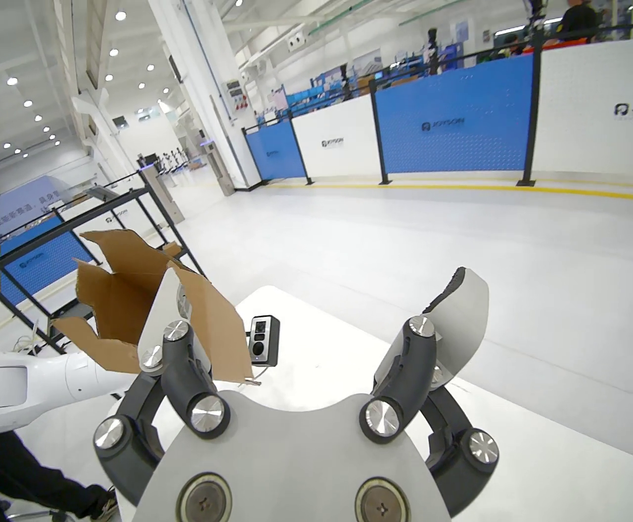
closer to camera: the surface at (518, 232) or the surface at (94, 91)? surface at (518, 232)
For this image, determine the depth of the surface at (292, 265). In centimetres, please. 204
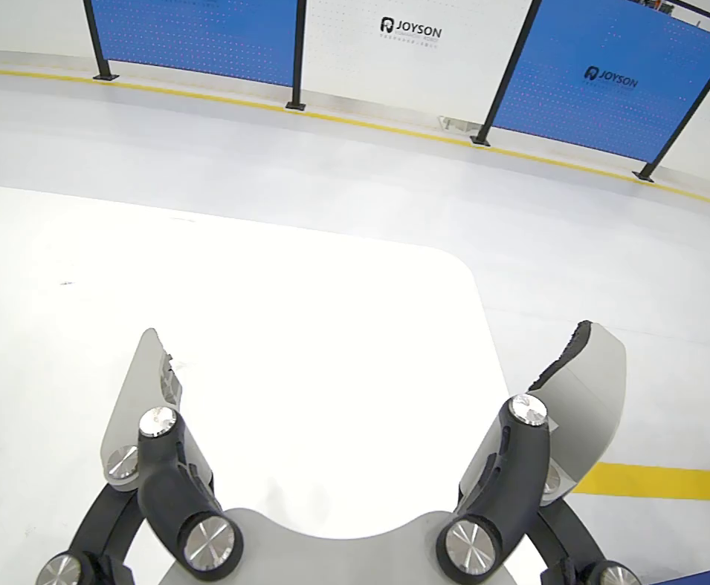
closer to camera: the surface at (87, 328) or the surface at (553, 133)? surface at (87, 328)
For this image, determine the depth of the surface at (396, 194). In centimetres, please. 188
